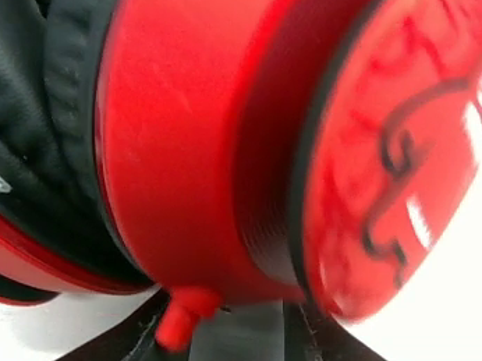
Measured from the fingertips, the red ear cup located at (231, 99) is eighty-four millimetres away.
